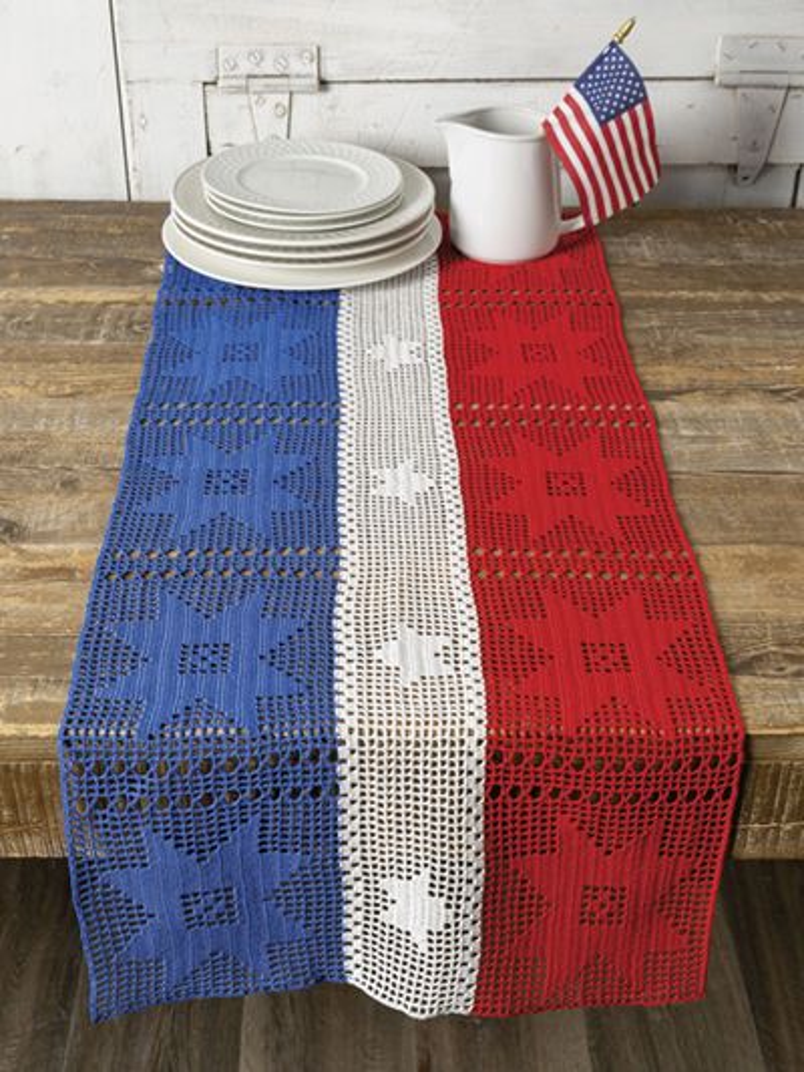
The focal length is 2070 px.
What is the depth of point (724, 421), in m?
1.718
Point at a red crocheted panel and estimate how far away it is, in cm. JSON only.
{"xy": [585, 648], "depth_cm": 149.2}
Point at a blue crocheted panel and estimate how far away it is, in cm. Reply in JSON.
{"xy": [212, 664], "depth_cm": 147.5}
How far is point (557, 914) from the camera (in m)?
1.495
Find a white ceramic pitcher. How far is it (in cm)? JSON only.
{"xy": [503, 186], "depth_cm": 187.6}
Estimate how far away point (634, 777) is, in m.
1.452
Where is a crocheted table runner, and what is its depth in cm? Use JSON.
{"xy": [398, 656], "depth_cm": 148.2}
